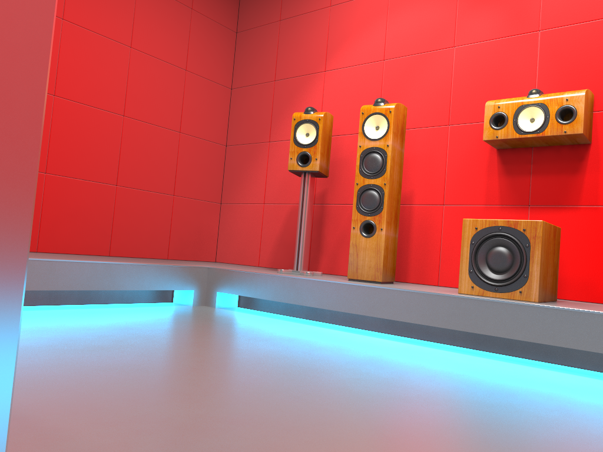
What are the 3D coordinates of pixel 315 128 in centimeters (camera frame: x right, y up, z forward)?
(9, 60, 322)

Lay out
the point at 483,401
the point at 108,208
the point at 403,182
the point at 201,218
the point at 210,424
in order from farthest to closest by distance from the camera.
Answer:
the point at 201,218
the point at 108,208
the point at 403,182
the point at 483,401
the point at 210,424

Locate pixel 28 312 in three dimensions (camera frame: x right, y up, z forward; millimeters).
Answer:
(-1276, -403, 2440)

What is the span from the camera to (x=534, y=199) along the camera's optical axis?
114 inches

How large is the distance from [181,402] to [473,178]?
2400 millimetres

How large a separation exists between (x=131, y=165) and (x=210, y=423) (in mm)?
2986

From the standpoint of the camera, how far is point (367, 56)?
145 inches

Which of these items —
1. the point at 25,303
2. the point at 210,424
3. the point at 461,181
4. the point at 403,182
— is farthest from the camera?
the point at 403,182

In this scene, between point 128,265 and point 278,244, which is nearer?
point 128,265

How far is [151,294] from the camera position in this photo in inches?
127

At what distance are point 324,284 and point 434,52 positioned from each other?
1.71m

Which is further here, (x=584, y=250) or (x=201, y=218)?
(x=201, y=218)

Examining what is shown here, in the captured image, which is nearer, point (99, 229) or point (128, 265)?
point (128, 265)

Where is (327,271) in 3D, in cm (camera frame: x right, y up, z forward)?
(19, -32, 371)

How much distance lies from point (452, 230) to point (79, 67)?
2627 mm

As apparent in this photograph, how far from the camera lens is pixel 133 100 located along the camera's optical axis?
377 cm

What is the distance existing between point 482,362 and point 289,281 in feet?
3.77

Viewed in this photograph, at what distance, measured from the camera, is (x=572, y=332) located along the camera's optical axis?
6.60 ft

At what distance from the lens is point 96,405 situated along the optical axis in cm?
117

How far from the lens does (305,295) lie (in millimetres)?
2823

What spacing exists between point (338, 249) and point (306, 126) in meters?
0.92

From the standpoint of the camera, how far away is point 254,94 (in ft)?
14.2

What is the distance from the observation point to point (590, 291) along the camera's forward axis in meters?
2.68
